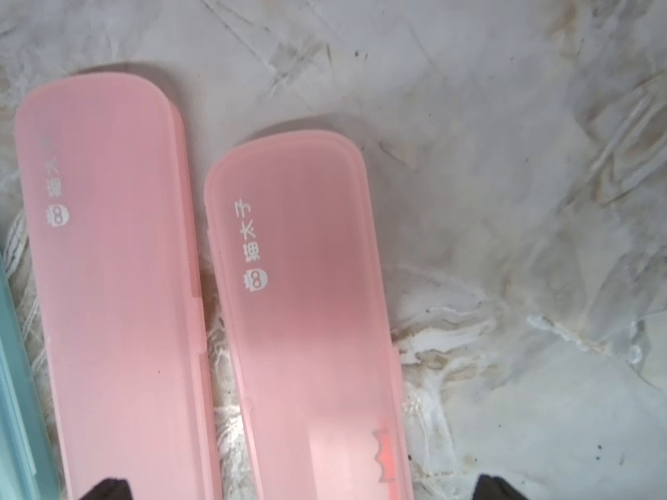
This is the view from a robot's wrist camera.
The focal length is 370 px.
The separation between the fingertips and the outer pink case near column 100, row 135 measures 16.6 centimetres.
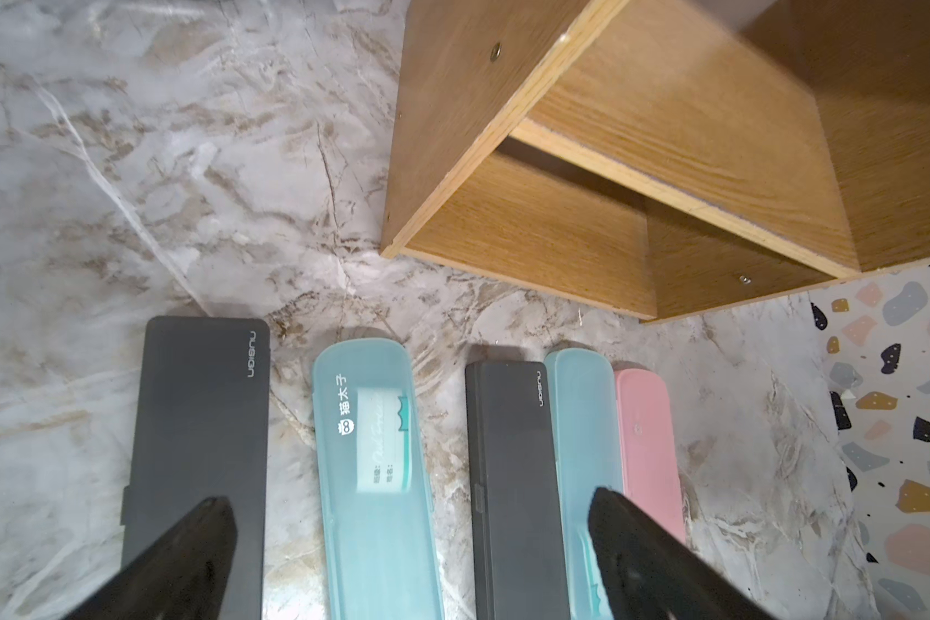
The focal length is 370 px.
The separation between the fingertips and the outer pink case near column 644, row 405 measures 35.9 centimetres.
